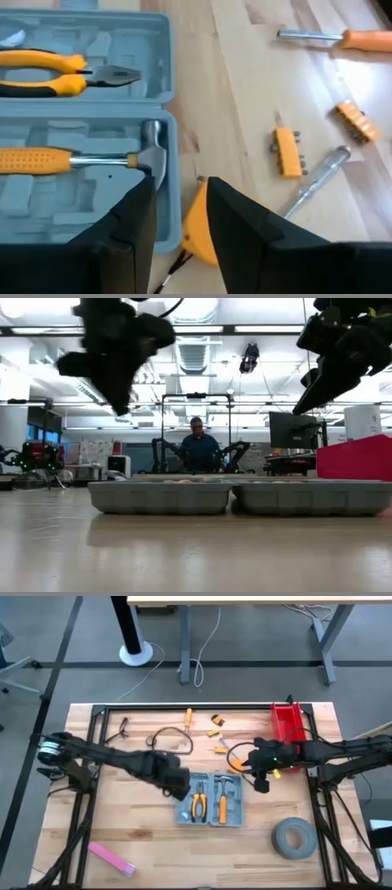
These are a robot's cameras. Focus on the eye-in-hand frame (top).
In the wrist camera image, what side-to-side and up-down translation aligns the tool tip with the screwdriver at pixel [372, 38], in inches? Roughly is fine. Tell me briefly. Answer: About 9 inches right and 3 inches up.
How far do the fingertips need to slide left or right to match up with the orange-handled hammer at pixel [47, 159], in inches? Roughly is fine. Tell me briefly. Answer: 4 inches left or so.
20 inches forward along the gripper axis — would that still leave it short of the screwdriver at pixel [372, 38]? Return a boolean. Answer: false
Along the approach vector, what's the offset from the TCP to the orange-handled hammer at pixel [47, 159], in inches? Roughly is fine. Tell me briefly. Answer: Something like 4 inches.
